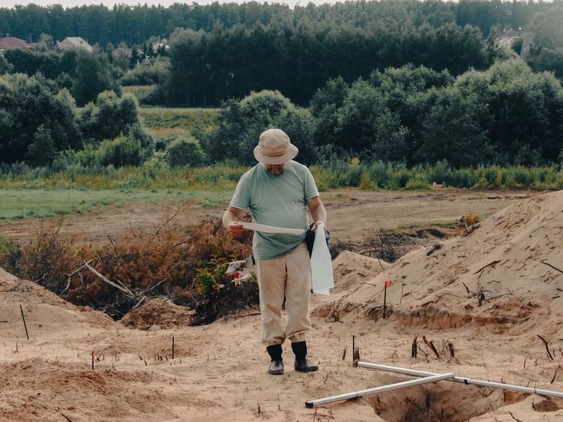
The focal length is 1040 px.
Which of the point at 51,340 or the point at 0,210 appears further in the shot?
the point at 0,210

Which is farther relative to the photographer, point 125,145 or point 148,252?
point 125,145

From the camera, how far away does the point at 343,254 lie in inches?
516

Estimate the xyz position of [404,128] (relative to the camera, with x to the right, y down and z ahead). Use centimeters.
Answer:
(432, -292, 3654)

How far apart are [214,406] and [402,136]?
29959 mm

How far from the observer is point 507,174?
29.0m

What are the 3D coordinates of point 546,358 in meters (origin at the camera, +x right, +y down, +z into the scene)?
(2.01, 1.11, 7.84)

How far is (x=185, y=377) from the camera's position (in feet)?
23.9

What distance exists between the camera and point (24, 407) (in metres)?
6.02

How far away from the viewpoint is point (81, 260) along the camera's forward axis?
14.0m

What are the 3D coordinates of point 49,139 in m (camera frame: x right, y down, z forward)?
(-8.54, -2.62, 38.42)

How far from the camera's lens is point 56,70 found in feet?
254

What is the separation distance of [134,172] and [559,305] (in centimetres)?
2517

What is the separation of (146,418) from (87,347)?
326 centimetres

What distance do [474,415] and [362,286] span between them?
4.53 metres

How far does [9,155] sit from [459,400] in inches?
1327

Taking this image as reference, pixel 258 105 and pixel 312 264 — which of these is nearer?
pixel 312 264

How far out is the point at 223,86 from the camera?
218 ft

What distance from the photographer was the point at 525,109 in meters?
36.5

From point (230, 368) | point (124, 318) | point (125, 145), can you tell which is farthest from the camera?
point (125, 145)

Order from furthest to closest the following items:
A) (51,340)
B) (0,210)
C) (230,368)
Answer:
(0,210) → (51,340) → (230,368)

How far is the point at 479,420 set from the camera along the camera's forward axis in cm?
602

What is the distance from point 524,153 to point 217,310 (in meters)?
25.2
